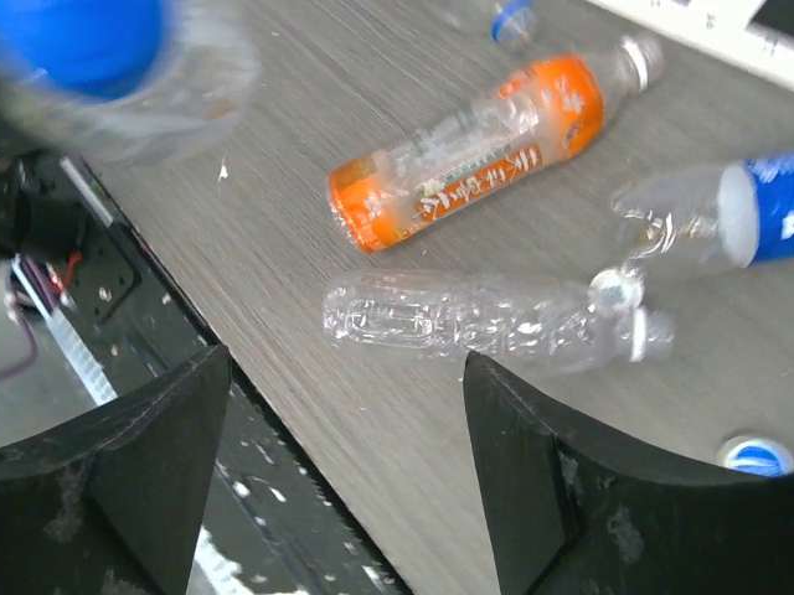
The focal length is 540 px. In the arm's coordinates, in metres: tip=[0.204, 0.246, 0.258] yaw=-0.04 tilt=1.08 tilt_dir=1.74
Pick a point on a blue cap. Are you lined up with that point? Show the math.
Blue cap: at (89, 40)
Going straight down, the gripper lands at: (475, 374)
Error right in the picture ≈ -0.007 m
Error up in the picture ≈ 0.045 m
Picture right, in the arm's axes = (cos(yaw), sin(yaw)) = (cos(-0.04), sin(-0.04)) = (0.999, -0.040)
Picture up, in the arm's axes = (-sin(yaw), cos(yaw)) = (0.040, 0.999)
Move = error right × picture right + error up × picture up = -0.007 × (0.999, -0.040) + 0.045 × (0.040, 0.999) = (-0.005, 0.045) m
Target = tip + move = (0.204, 0.246) + (-0.005, 0.045) = (0.199, 0.291) m
Length of the move = √((-0.005)² + 0.045²) = 0.045 m
Lined up (within 0.02 m)? 0.045 ≥ 0.02, so no
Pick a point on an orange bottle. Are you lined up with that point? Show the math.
Orange bottle: at (531, 123)
Going straight down, the gripper lands at: (475, 374)
Error right in the picture ≈ 0.047 m
Error up in the picture ≈ 0.145 m
Picture right, in the arm's axes = (cos(yaw), sin(yaw)) = (cos(-0.04), sin(-0.04)) = (0.999, -0.040)
Picture up, in the arm's axes = (-sin(yaw), cos(yaw)) = (0.040, 0.999)
Move = error right × picture right + error up × picture up = 0.047 × (0.999, -0.040) + 0.145 × (0.040, 0.999) = (0.053, 0.143) m
Target = tip + move = (0.204, 0.246) + (0.053, 0.143) = (0.257, 0.389) m
Length of the move = √(0.053² + 0.143²) = 0.153 m
Lined up (within 0.02 m)? 0.153 ≥ 0.02, so no
